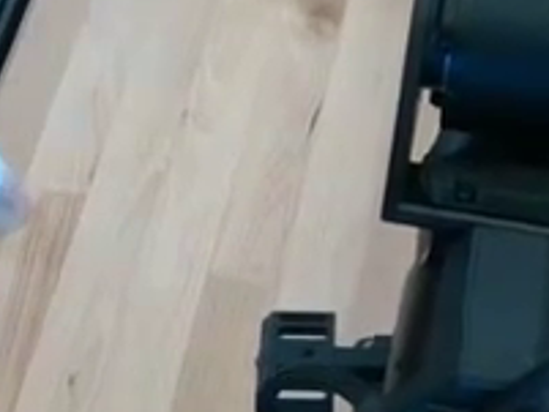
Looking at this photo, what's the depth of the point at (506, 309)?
23.1cm
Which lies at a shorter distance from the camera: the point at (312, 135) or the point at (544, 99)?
The point at (544, 99)
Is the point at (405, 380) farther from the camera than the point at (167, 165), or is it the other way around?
The point at (167, 165)
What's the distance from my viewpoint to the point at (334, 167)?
58.3cm
